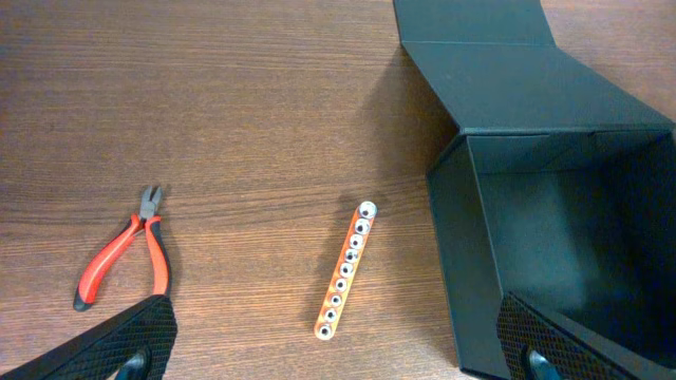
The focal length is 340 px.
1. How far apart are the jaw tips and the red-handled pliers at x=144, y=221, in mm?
253
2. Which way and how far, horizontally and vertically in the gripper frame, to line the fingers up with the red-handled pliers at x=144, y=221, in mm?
164 to the left; 78 down
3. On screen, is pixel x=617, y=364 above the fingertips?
no
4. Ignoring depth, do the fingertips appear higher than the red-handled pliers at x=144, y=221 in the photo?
no
